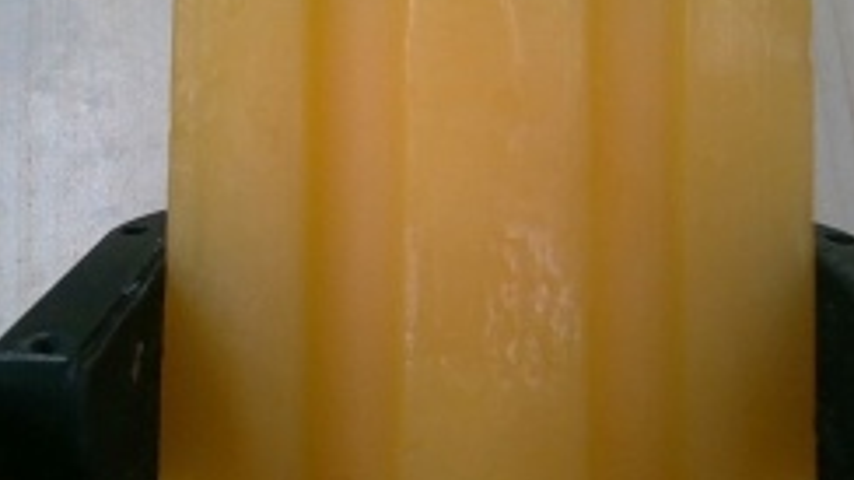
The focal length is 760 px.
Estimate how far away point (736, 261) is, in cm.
7.7
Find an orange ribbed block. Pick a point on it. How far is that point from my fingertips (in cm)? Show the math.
Where the fingertips would meet: pixel (458, 240), depth ≈ 11.2 cm
Orange ribbed block: pixel (488, 366), depth ≈ 7.5 cm
Ahead = object depth − fingertip depth = 7.5 − 11.2 = -3.7 cm
Right of the fingertips ≈ 0.0 cm
Down from the fingertips ≈ 1.0 cm
Total distance = √(ahead² + right² + down²) = √((-3.7)² + 0.0² + 1.0²) = 3.8 cm
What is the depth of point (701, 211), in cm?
7.7
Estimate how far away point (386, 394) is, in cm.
7.5
